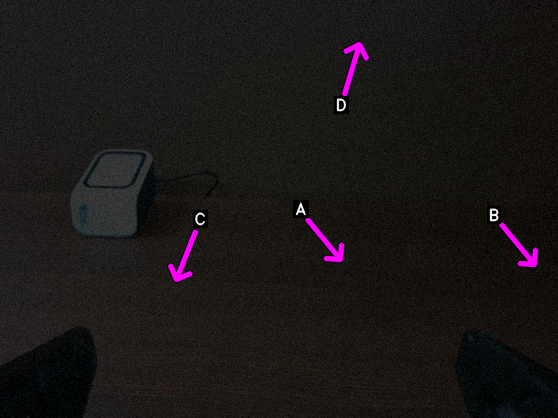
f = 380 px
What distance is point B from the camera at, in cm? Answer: 47.9
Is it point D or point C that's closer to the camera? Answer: point C
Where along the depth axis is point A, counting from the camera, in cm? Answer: 47.5
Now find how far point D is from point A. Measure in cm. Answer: 31.3
